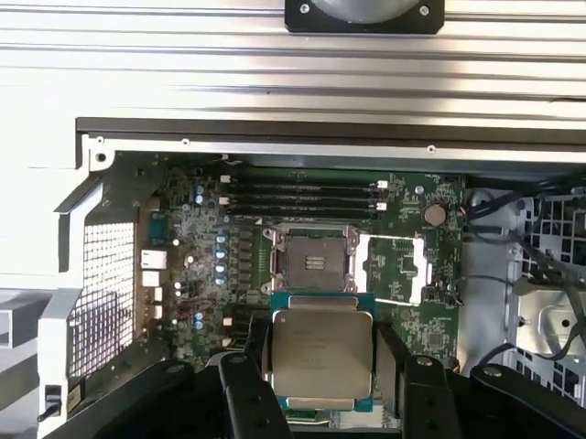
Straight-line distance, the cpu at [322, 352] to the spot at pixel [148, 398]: 8.3 cm.
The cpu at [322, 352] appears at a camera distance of 15.5 cm.
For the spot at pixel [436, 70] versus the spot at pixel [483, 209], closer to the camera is the spot at pixel [436, 70].
